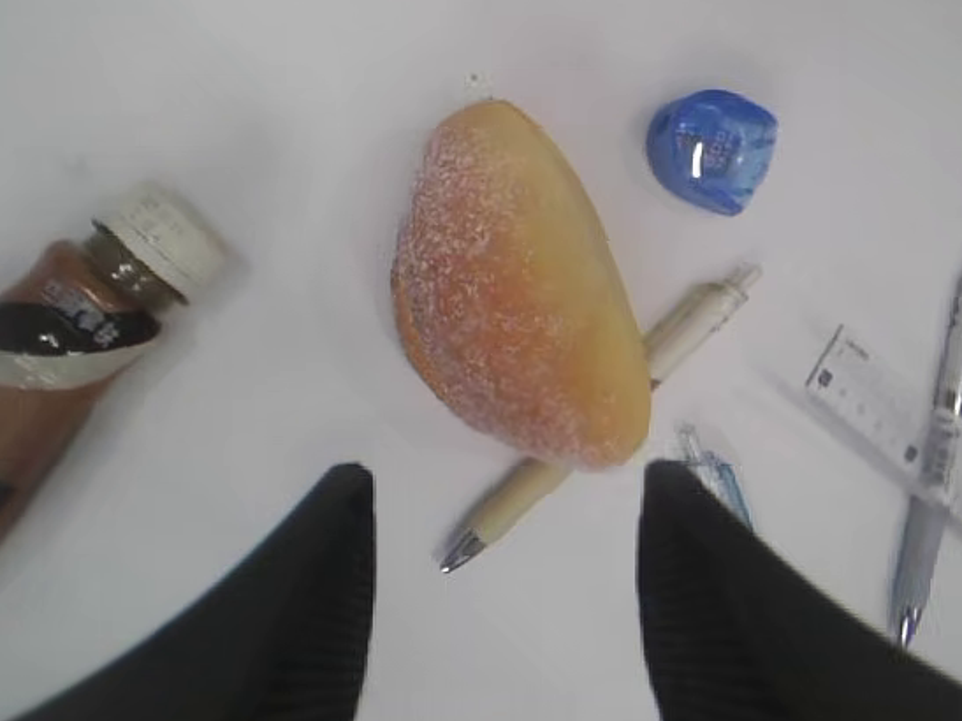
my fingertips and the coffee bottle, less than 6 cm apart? No.
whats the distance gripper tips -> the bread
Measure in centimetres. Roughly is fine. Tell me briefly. Estimated at 11 cm.
